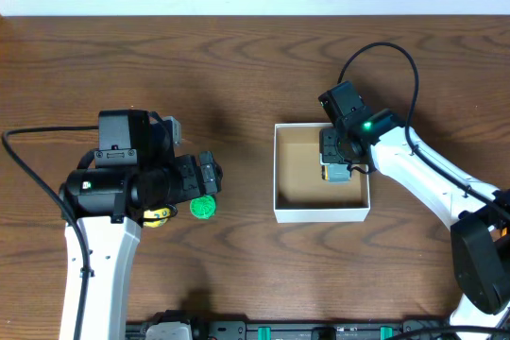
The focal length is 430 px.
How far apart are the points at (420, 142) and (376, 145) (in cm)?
5.9
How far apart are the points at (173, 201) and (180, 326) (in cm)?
20.0
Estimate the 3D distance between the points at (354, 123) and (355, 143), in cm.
6.0
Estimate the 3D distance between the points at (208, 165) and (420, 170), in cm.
30.5
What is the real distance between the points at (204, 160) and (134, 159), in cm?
14.5
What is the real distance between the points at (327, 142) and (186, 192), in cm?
28.4
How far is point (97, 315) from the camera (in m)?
0.409
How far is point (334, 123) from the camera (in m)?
0.706
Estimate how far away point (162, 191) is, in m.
0.580
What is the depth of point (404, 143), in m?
0.579
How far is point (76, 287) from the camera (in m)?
0.417
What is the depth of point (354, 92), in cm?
67.7
